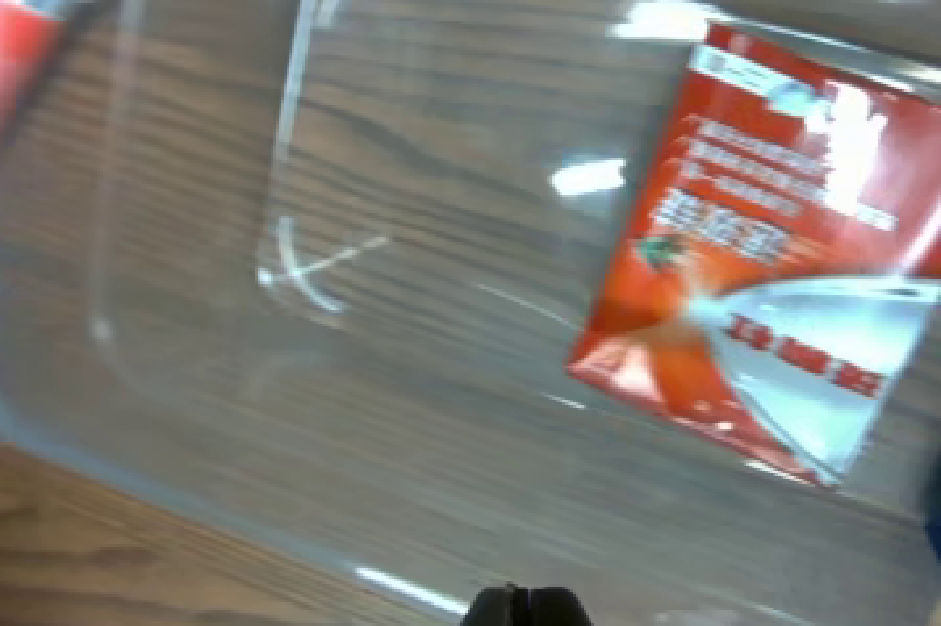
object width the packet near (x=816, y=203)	6.8 cm
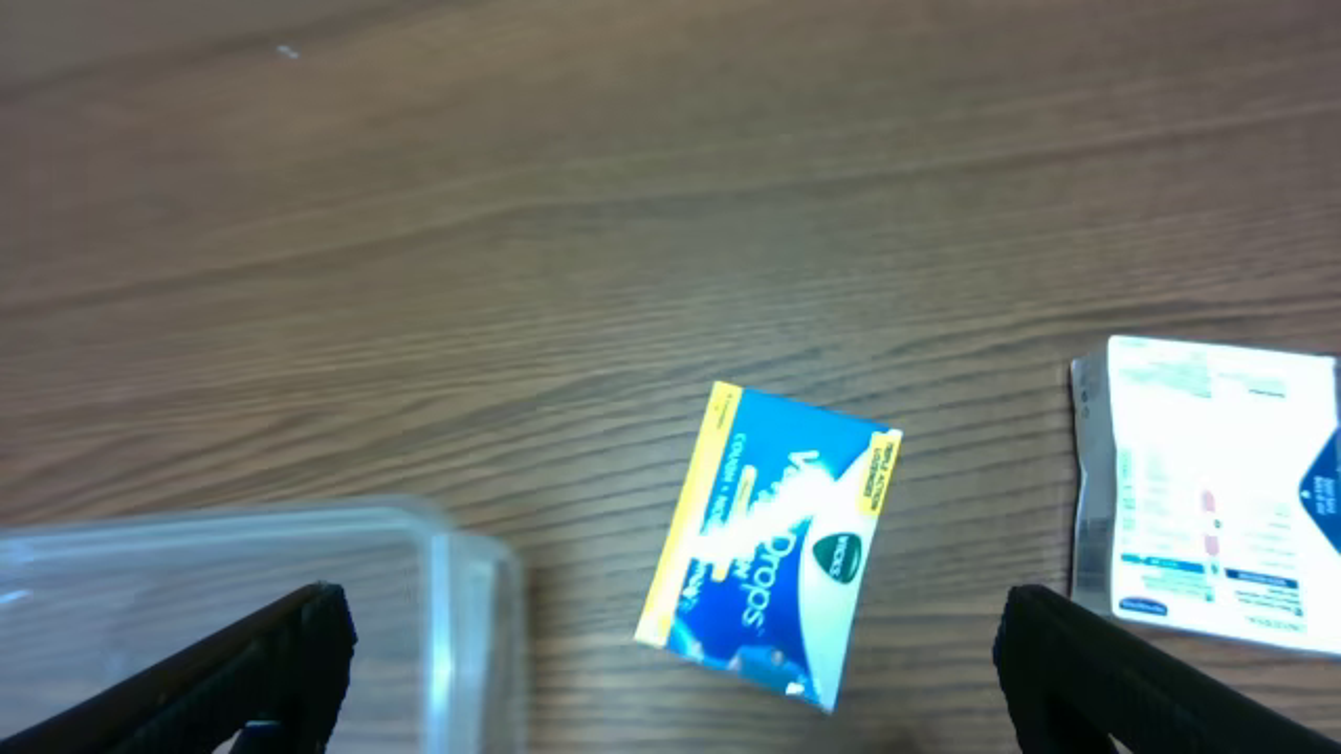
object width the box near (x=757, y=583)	7.7 cm
